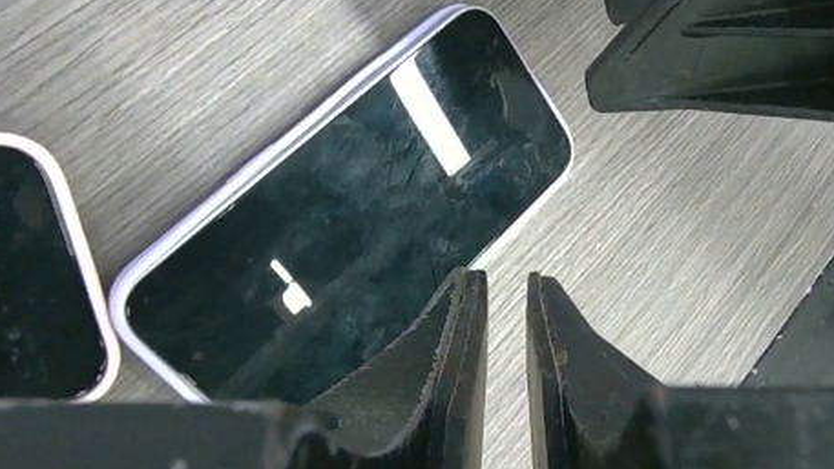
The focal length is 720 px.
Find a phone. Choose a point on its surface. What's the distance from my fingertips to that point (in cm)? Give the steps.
Where the fingertips would meet: pixel (504, 289), depth ≈ 14.9 cm
Phone: pixel (281, 287), depth ≈ 21.3 cm
Forward = object depth - fingertip depth = 21.3 - 14.9 = 6.4 cm
Right of the fingertips ≈ -6.7 cm
Down from the fingertips ≈ 0.7 cm
Straight-line distance = √(forward² + right² + down²) = √(6.4² + (-6.7)² + 0.7²) = 9.3 cm
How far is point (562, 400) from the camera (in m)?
0.080
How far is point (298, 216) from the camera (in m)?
0.214
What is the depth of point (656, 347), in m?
0.306
